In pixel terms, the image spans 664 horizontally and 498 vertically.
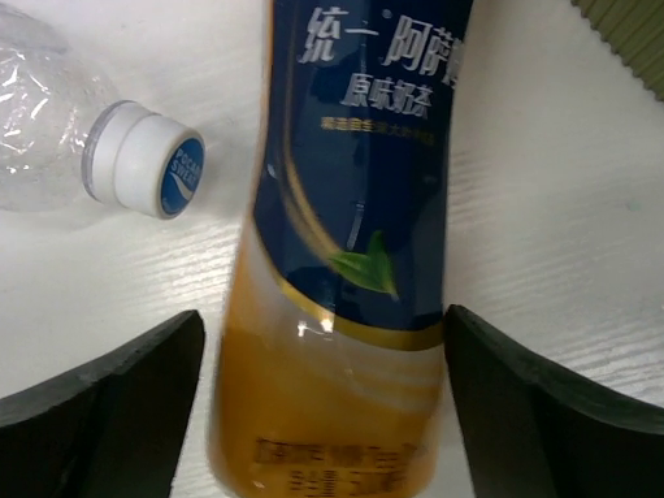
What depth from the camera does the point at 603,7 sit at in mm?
152

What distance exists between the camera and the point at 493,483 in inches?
4.20

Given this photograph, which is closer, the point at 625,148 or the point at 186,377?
the point at 186,377

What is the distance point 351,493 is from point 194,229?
0.365ft

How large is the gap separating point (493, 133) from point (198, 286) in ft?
0.385

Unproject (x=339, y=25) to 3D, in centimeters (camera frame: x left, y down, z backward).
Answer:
(-0.2, -5.2, -12.1)

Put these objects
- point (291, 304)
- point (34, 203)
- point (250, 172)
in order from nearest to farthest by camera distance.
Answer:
point (291, 304)
point (34, 203)
point (250, 172)

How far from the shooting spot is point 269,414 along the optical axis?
0.387ft

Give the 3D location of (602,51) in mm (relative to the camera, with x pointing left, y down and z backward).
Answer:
(-90, -66, -168)

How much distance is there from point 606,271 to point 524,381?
0.318 ft

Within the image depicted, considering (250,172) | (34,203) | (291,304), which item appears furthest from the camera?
(250,172)

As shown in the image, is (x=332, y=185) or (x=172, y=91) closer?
(x=332, y=185)

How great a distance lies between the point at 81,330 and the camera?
19.5 centimetres

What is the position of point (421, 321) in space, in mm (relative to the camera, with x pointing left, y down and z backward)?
(-22, 18, -124)

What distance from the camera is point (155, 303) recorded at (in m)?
0.191

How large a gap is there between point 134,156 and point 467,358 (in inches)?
4.14

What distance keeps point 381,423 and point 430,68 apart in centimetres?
8.6

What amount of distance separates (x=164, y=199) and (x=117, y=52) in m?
0.078

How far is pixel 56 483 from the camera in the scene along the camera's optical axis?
7.6cm

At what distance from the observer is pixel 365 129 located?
121 millimetres

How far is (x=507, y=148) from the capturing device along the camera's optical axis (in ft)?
0.568

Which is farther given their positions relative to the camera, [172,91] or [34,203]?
[172,91]

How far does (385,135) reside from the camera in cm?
12.2
